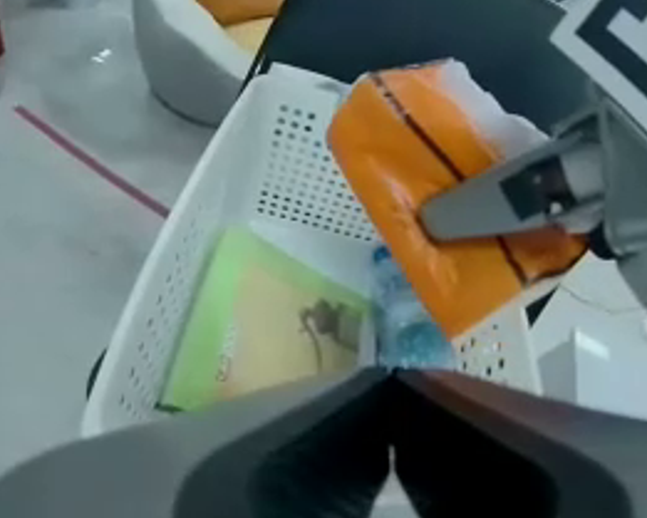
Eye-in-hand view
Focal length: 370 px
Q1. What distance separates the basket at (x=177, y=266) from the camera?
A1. 255 millimeters.

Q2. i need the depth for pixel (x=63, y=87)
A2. 1092 millimeters.

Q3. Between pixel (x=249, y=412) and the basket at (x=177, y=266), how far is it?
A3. 186 millimeters.

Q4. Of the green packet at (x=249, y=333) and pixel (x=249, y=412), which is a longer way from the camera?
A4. The green packet at (x=249, y=333).

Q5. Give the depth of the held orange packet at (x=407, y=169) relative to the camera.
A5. 195 millimeters.

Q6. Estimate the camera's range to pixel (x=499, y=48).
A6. 325 millimeters.

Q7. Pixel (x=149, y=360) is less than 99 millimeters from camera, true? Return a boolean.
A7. False

